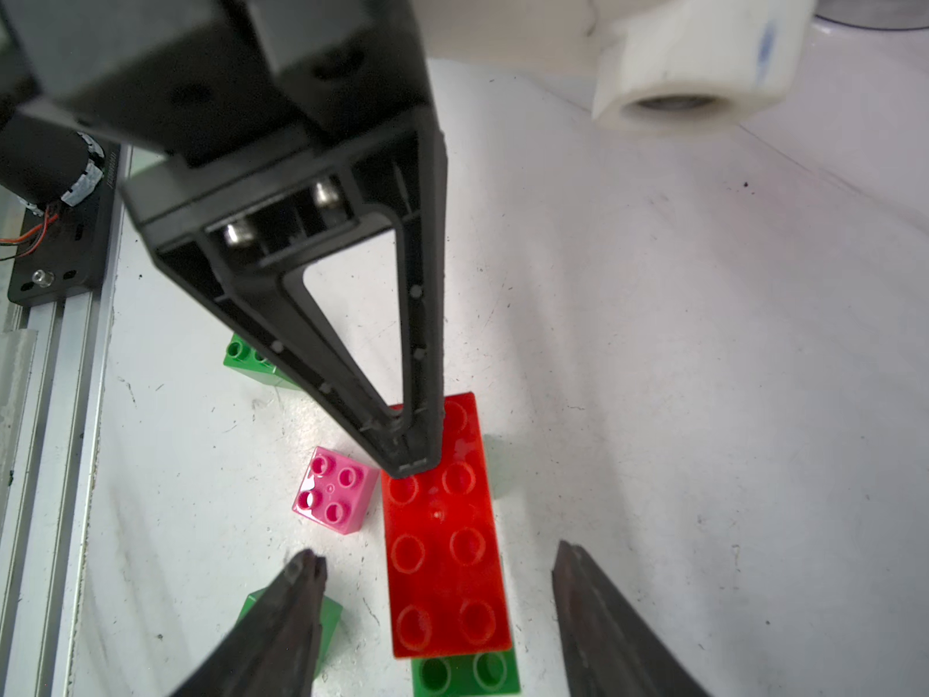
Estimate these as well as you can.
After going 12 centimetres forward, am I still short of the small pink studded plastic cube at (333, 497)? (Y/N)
N
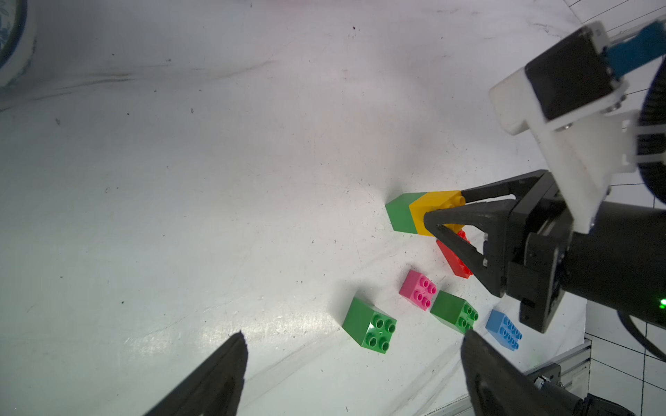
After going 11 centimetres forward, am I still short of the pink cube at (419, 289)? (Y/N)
Y
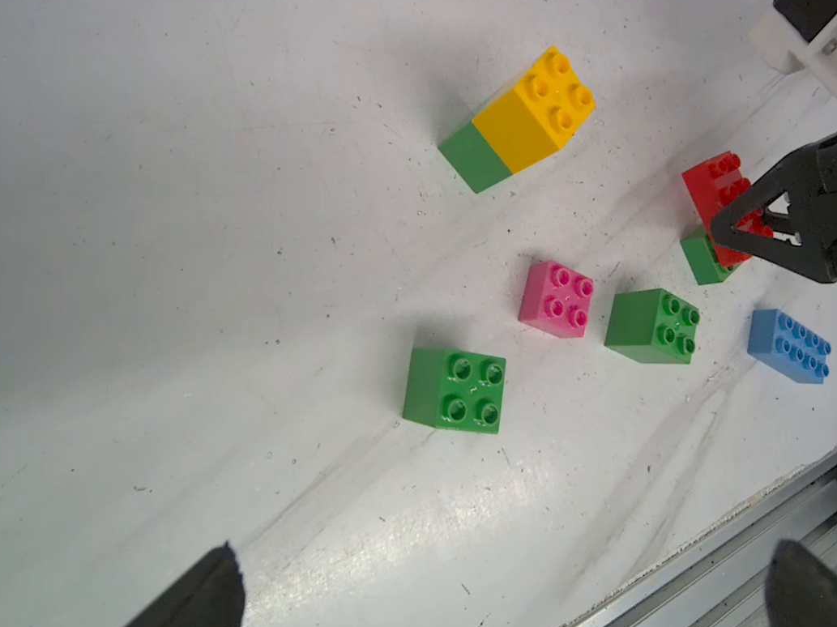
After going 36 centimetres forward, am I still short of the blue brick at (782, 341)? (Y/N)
N
